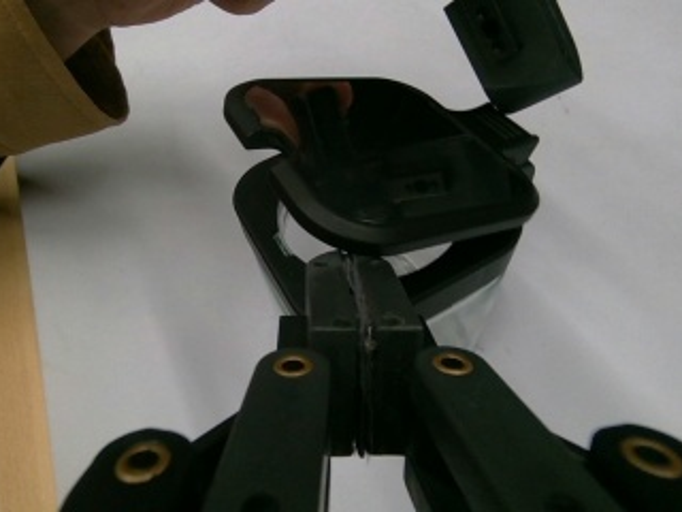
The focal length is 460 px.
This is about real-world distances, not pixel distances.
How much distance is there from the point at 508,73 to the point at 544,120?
15.1 centimetres

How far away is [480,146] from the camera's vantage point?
0.146 metres

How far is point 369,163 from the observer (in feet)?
0.445

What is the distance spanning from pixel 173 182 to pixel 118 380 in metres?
0.124

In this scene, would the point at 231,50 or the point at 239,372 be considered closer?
the point at 239,372

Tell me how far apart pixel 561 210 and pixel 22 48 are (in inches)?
10.01

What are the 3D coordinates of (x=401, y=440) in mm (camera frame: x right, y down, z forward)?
(10, 30, 75)

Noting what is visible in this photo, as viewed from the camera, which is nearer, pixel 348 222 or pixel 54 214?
pixel 348 222

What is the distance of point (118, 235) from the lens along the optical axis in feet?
0.821

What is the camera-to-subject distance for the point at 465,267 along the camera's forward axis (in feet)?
0.425

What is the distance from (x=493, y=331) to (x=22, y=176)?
295mm

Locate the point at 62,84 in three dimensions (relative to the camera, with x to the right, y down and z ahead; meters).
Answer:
(-0.117, -0.072, 0.185)

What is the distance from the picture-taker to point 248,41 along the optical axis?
1.183 feet

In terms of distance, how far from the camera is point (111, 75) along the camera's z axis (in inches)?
9.00

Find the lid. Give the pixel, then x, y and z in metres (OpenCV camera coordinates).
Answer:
(388,161), at (0.014, -0.028, 0.138)

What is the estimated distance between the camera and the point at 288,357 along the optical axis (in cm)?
7.1

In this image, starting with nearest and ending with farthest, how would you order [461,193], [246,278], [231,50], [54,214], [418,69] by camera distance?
[461,193] → [246,278] → [54,214] → [418,69] → [231,50]

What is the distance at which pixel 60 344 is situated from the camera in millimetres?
212
